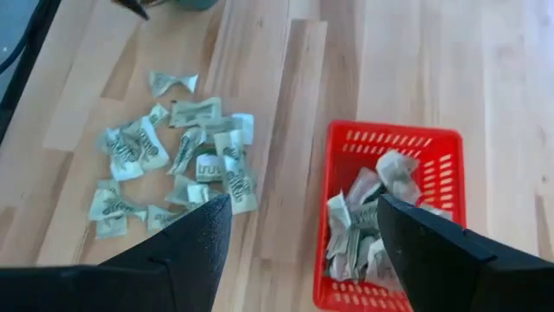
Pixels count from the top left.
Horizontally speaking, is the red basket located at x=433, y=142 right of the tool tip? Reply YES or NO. YES.
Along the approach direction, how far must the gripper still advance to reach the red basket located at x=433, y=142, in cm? 15
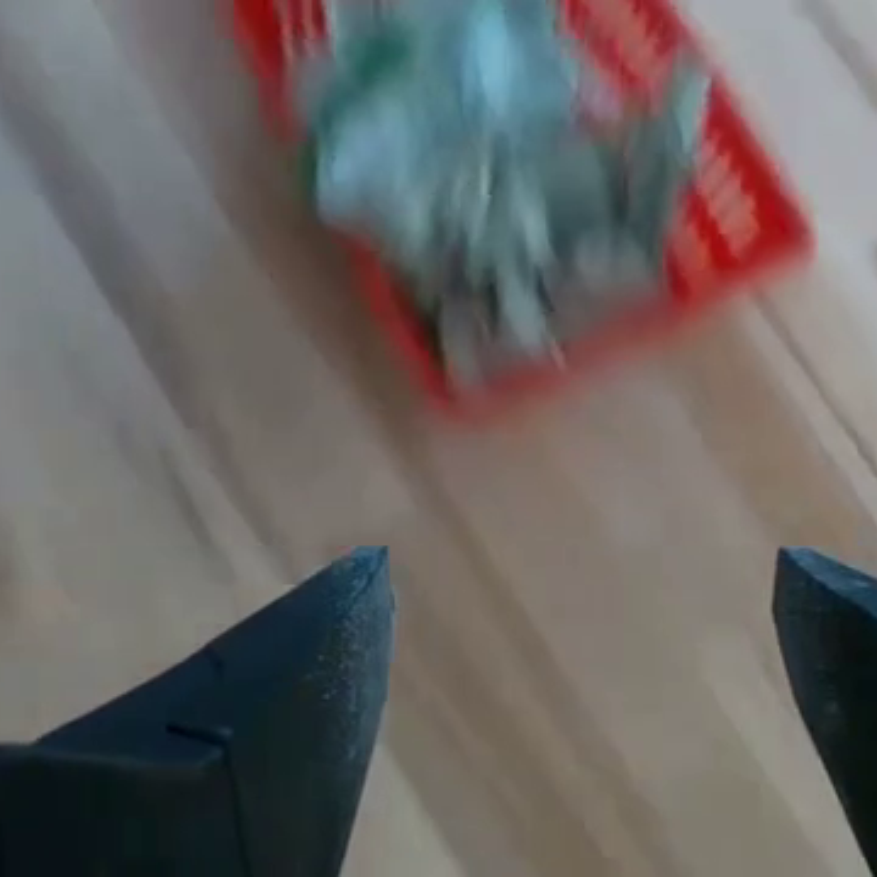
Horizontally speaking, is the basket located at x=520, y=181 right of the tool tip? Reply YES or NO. NO.
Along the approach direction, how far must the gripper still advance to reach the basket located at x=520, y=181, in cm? 13
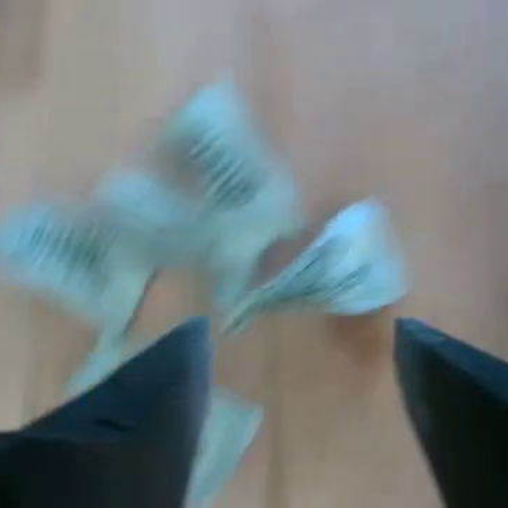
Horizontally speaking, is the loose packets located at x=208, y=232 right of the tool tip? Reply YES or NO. NO.
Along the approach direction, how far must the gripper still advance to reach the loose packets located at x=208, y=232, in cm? 5
